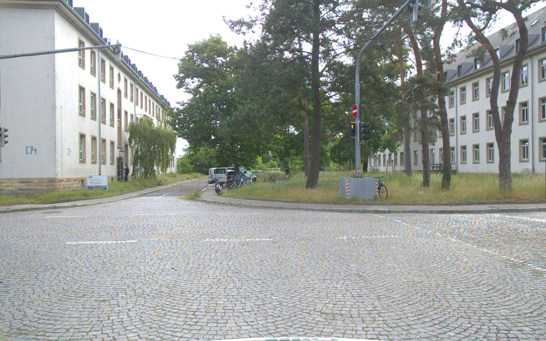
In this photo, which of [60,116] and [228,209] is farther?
[60,116]

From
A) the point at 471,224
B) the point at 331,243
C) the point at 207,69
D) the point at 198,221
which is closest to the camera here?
the point at 331,243

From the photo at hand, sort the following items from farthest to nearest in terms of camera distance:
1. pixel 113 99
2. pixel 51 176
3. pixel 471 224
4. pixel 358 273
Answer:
pixel 113 99, pixel 51 176, pixel 471 224, pixel 358 273

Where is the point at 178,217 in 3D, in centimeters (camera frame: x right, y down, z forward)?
(-320, 154, 1481)

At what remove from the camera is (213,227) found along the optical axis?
40.0 ft

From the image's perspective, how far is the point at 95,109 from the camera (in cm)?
3888

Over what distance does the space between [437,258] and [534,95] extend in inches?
1670

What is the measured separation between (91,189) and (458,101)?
4569 cm

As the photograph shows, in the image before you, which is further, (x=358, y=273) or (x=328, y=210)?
(x=328, y=210)

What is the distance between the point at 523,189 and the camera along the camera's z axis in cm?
2003

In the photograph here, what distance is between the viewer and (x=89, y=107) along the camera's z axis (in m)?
37.1

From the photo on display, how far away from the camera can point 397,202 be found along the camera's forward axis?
63.3 ft

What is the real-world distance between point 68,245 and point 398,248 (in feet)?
22.1

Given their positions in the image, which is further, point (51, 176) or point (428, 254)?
point (51, 176)

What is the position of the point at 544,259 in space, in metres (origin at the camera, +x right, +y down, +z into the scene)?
(4.63, 1.52, 7.96)

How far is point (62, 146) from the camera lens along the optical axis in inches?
1224

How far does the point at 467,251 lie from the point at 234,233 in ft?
17.2

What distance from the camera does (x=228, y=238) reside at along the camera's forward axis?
10.4m

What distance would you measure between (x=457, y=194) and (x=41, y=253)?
16.9m

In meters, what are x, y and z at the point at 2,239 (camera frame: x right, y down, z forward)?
(-6.31, 1.57, 10.56)

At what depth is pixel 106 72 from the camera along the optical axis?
42457 mm

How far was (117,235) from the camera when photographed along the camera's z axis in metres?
11.0

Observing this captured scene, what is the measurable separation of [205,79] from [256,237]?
3189cm
